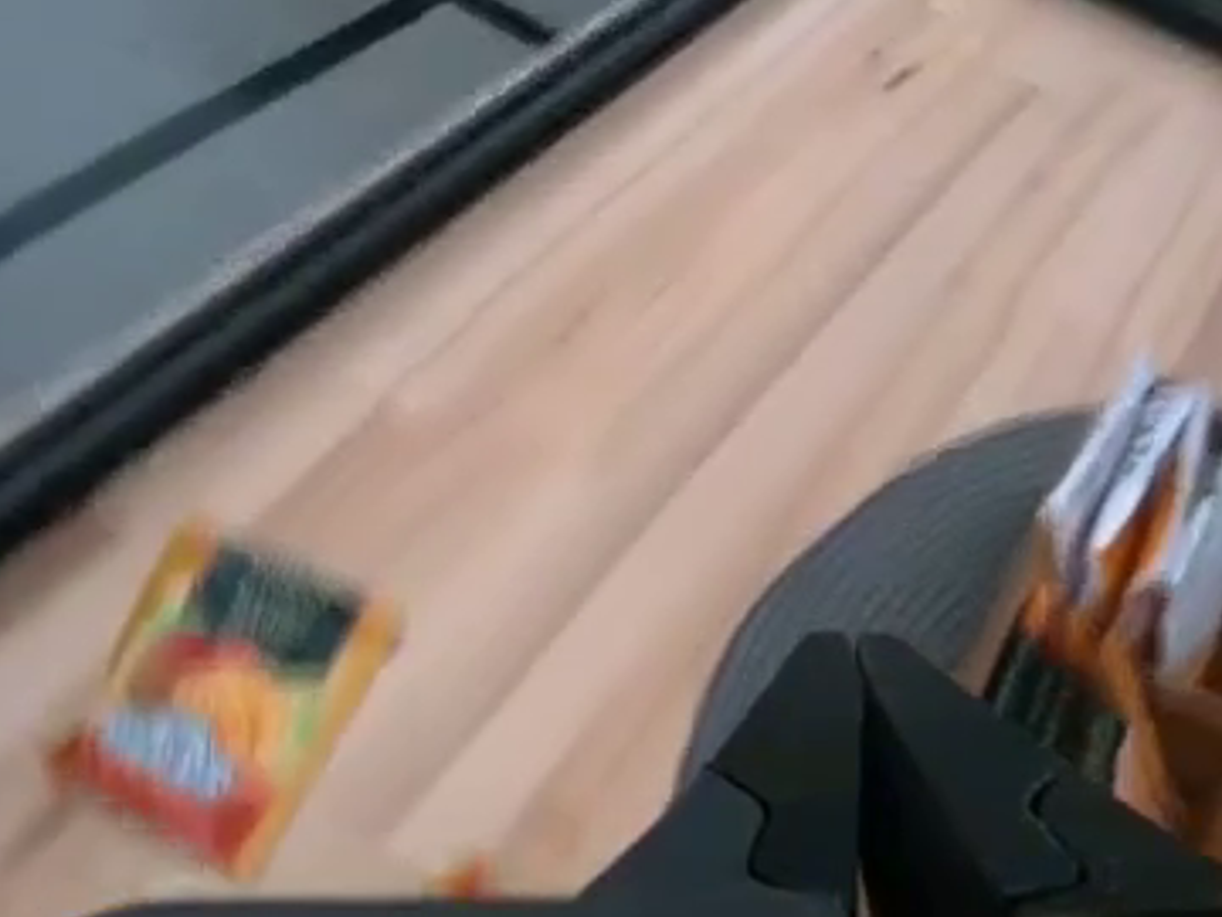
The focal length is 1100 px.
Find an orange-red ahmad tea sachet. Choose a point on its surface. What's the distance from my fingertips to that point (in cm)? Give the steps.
Where the fingertips would meet: pixel (857, 691), depth ≈ 11.0 cm
Orange-red ahmad tea sachet: pixel (252, 646), depth ≈ 28.9 cm
Ahead = object depth − fingertip depth = 28.9 − 11.0 = 17.9 cm
Right of the fingertips ≈ -14.3 cm
Down from the fingertips ≈ 2.0 cm
Straight-line distance = √(ahead² + right² + down²) = √(17.9² + (-14.3)² + 2.0²) = 23.0 cm
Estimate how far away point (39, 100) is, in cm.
157.2
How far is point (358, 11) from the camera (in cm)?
180.2
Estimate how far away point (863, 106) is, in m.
0.47
